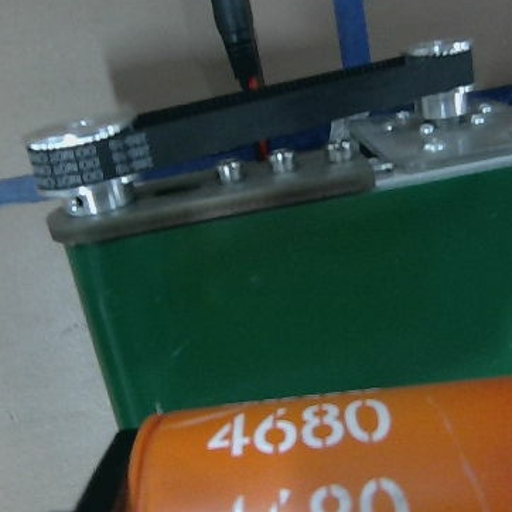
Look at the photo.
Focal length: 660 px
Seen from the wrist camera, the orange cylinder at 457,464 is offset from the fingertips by 18 millimeters to the right.
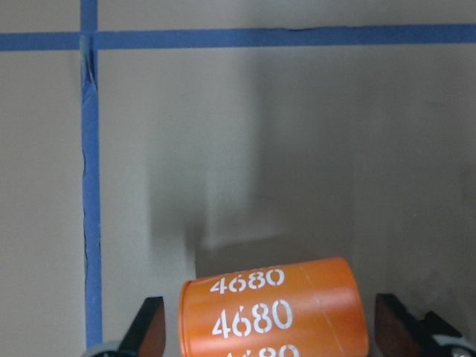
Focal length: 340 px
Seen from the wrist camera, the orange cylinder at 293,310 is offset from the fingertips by 10 millimeters to the right.
